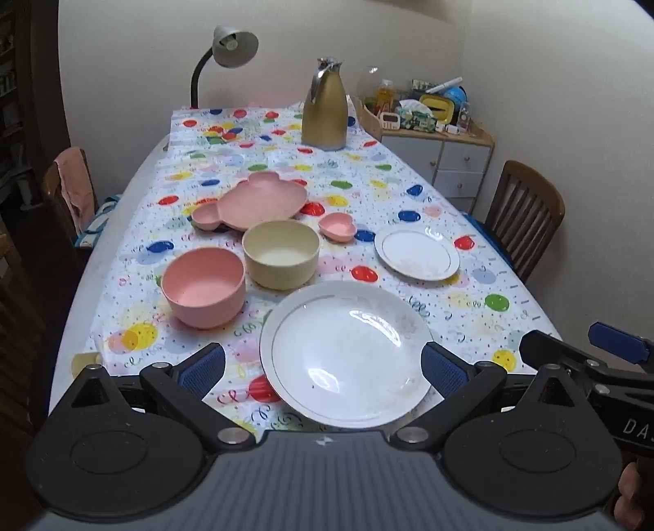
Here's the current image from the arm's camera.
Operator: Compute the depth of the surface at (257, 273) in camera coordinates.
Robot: About 40.8 centimetres from the camera.
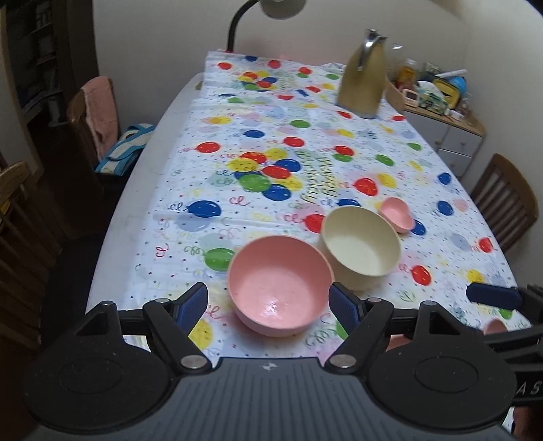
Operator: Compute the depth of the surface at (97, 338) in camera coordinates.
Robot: About 6.0 centimetres from the camera.
